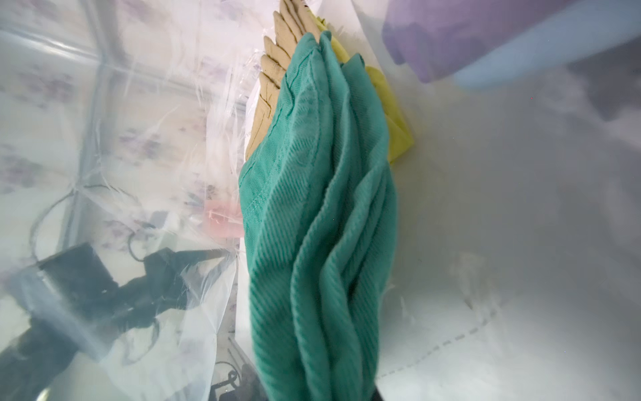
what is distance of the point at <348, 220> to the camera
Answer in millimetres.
90 millimetres.
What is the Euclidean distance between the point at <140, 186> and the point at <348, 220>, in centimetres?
78.3 centimetres.
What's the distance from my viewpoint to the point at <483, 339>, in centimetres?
13.3 centimetres.
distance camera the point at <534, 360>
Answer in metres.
0.114 metres.
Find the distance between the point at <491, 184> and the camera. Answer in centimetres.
13.7 centimetres.
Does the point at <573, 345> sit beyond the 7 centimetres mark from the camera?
Yes.
